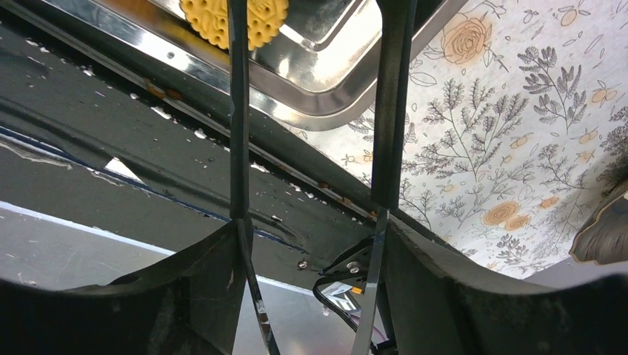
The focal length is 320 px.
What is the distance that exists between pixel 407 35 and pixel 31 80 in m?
0.182

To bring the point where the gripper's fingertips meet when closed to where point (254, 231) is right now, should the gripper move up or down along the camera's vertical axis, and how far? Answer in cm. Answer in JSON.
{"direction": "down", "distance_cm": 2.6}

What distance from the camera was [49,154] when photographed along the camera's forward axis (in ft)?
0.613

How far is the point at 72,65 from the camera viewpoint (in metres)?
0.157

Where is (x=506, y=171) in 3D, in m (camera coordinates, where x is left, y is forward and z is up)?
(-0.173, 0.289, 0.009)

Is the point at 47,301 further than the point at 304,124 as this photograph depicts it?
No

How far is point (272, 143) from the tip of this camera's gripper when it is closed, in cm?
9.0

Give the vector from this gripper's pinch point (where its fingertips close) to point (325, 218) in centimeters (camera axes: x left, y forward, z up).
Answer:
(-0.8, 13.7, -1.5)

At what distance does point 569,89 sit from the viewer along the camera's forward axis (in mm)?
232

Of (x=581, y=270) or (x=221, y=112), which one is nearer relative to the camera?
(x=221, y=112)

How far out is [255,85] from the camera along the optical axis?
0.175m

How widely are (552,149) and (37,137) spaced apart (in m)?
0.378

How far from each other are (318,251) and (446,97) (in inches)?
7.27

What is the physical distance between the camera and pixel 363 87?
0.189 meters

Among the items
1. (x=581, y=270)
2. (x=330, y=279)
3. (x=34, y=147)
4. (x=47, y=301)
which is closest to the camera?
(x=47, y=301)

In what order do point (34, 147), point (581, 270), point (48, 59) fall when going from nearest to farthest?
1. point (48, 59)
2. point (34, 147)
3. point (581, 270)

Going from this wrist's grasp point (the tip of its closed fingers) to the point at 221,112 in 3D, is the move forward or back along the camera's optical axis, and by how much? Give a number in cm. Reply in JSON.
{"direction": "forward", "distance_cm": 5.1}

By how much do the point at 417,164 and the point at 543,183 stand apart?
0.511 ft

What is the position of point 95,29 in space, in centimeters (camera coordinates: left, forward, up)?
(10.6, 15.1, 7.3)

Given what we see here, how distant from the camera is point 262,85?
17.7 cm

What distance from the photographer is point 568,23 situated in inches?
7.60

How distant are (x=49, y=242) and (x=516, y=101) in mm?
362

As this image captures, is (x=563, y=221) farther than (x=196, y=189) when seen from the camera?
Yes

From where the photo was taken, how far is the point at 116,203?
22.4 cm

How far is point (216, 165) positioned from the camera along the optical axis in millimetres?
220

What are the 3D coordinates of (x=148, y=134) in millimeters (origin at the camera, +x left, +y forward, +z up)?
(102, 192, 28)

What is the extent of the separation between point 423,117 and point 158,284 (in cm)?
20.2
